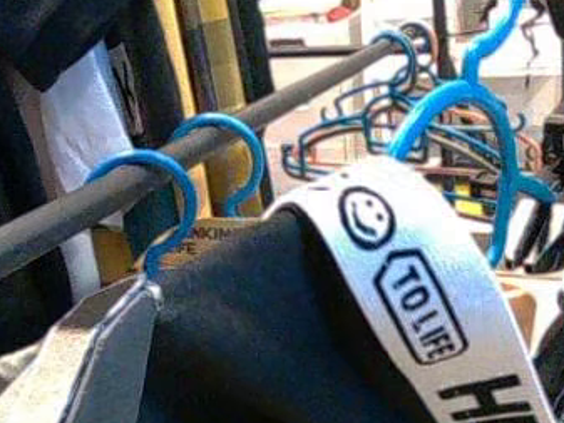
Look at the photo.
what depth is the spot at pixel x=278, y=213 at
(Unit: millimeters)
167 millimeters
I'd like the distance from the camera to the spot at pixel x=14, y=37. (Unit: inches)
15.6 inches
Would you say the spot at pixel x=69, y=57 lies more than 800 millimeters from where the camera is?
no
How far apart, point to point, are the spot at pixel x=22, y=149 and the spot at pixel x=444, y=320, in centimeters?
37.5 centimeters
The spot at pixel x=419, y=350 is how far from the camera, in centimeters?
16.6 centimeters
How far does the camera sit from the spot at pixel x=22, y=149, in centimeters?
46.6 centimeters
